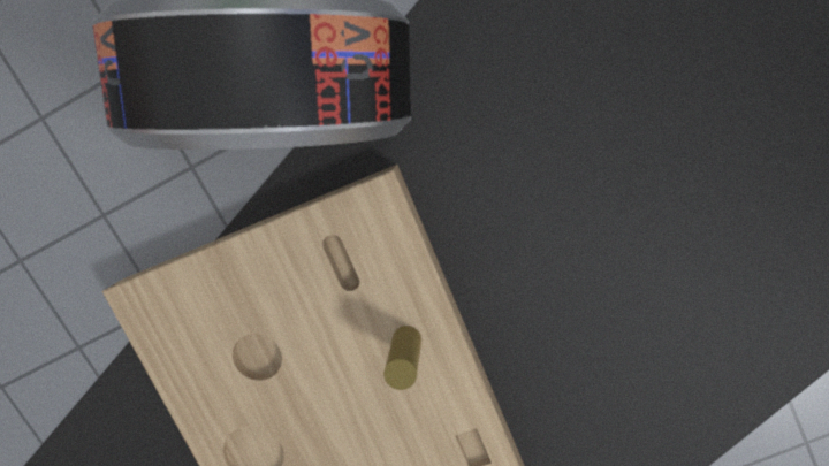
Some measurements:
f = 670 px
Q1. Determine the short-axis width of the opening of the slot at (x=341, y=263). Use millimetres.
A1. 7

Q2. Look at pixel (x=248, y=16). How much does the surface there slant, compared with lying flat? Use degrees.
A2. 12

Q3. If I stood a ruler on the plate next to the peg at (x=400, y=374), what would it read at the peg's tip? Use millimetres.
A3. 30

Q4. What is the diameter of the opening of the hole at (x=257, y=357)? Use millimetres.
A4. 19

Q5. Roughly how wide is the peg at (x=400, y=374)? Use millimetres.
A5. 11

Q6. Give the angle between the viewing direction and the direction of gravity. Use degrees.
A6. 13

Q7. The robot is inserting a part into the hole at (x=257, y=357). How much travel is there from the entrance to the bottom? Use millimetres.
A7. 6

